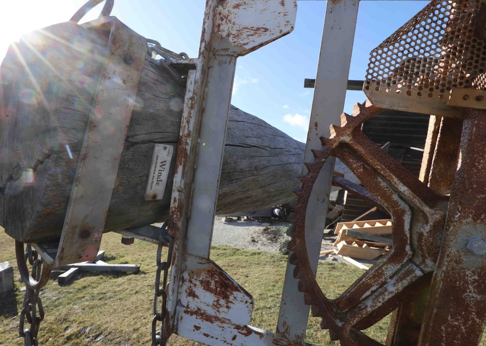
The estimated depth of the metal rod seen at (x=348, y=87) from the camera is 261.8 cm.
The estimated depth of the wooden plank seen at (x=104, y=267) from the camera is 473.7 cm.
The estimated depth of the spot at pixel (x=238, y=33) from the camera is 177.6 cm.
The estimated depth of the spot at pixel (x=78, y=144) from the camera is 153.5 cm.
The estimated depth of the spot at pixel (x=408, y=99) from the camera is 168.3 cm.
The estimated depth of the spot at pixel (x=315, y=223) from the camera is 188.4 cm.
